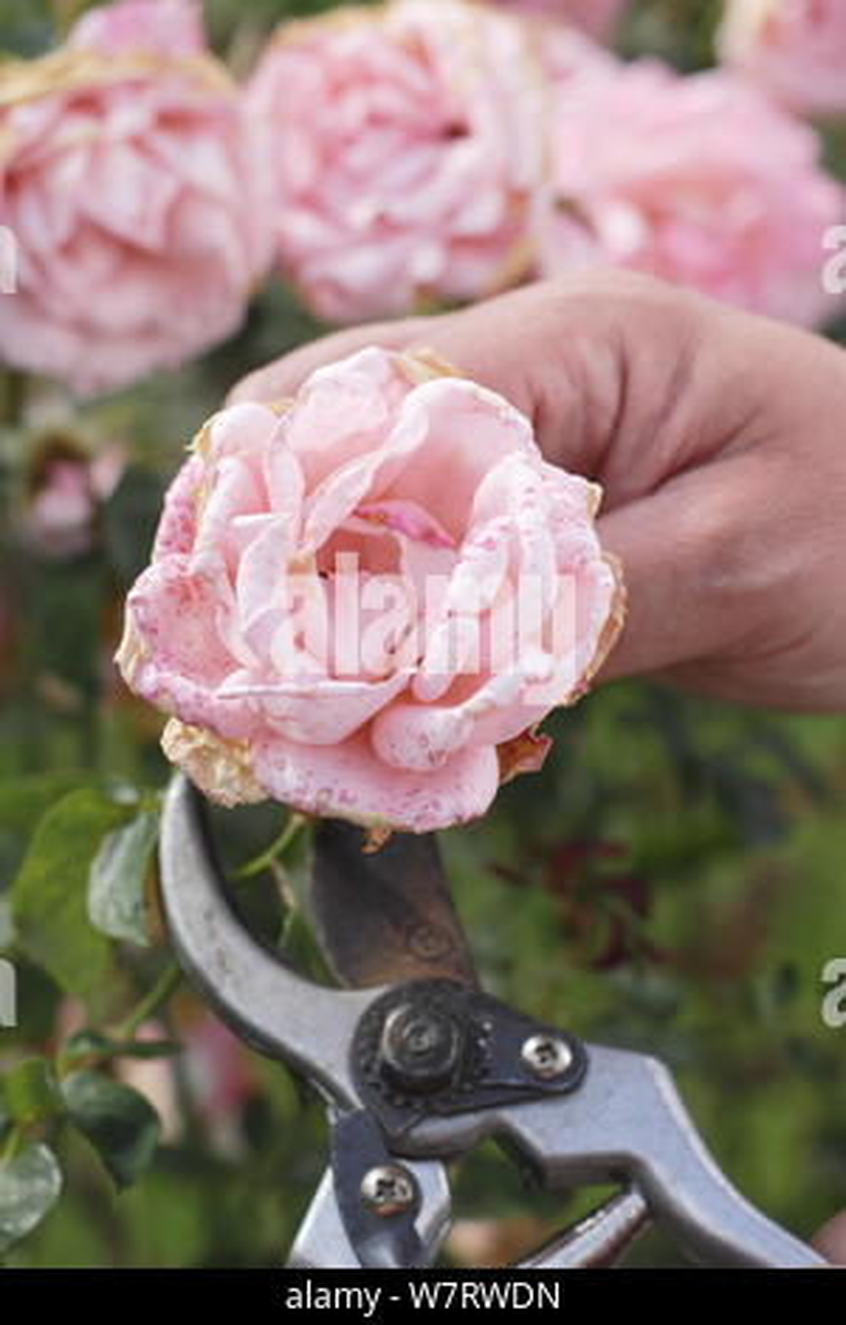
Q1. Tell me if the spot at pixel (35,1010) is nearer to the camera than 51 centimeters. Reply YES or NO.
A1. NO

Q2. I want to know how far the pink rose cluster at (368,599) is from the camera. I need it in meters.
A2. 0.509 meters

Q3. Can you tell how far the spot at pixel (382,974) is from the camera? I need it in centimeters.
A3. 58.9 centimeters

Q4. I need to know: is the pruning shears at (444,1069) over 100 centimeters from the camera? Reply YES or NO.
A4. NO

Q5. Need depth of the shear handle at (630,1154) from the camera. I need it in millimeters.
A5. 564 millimeters

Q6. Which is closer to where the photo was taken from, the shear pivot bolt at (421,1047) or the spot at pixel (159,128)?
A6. the shear pivot bolt at (421,1047)

